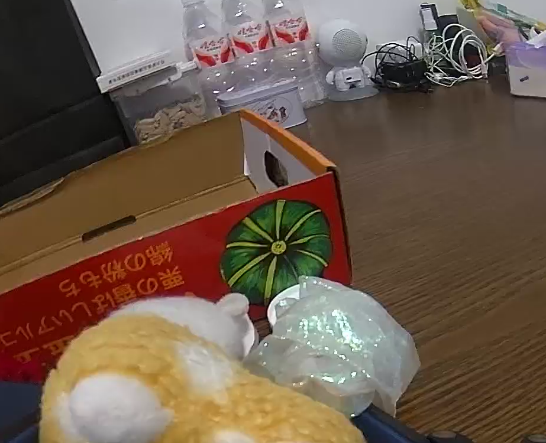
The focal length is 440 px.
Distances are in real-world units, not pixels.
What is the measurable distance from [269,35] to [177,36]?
0.460 ft

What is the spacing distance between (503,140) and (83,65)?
19.46 inches

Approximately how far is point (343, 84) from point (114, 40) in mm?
363

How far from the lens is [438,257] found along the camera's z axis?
253mm

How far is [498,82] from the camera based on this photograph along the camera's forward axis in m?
0.633

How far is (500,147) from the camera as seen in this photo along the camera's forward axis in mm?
386

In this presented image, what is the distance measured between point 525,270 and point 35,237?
1.388 ft

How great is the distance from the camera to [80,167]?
1.799ft

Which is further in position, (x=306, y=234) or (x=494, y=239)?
(x=494, y=239)

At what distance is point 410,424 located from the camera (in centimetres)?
15.6

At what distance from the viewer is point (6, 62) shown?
1.572 feet

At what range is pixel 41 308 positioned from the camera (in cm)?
19.4

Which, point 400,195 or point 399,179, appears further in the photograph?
point 399,179

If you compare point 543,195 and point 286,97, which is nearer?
point 543,195

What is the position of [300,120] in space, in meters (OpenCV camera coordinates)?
(0.040, -0.140, 0.600)

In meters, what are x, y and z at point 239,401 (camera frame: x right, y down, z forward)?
(-0.007, 0.038, 0.087)

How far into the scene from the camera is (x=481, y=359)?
0.176 meters
